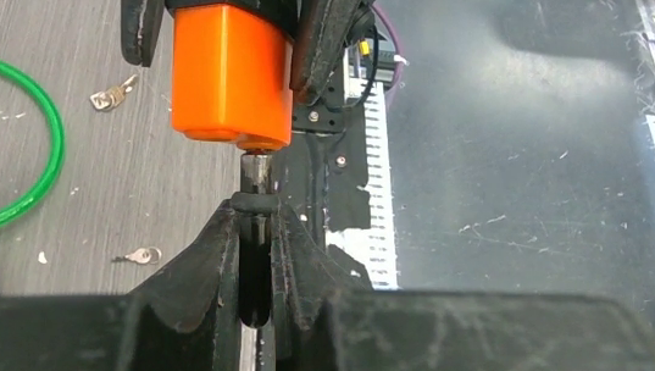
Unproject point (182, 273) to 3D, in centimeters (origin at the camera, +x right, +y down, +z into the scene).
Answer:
(-2.5, 1.5, 8.8)

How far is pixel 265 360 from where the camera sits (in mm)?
463

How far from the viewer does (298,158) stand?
537 millimetres

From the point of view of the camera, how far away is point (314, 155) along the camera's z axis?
21.32 inches

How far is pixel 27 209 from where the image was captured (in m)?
0.428

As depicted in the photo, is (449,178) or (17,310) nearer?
(17,310)

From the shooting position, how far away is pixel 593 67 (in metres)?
0.693

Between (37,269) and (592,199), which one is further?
(592,199)

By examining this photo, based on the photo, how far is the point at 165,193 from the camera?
487 mm

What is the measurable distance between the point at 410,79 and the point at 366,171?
0.133 metres

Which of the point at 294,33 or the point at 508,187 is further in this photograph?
the point at 508,187

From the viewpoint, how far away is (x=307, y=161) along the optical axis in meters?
0.538

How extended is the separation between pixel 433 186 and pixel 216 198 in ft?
0.742

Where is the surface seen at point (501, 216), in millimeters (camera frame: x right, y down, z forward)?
(178, 31, 577)

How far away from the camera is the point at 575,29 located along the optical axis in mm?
710

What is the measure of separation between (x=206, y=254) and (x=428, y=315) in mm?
69

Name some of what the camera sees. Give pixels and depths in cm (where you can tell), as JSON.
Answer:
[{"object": "green cable", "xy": [55, 129]}, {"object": "short metal pin", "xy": [255, 173], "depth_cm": 13.0}]
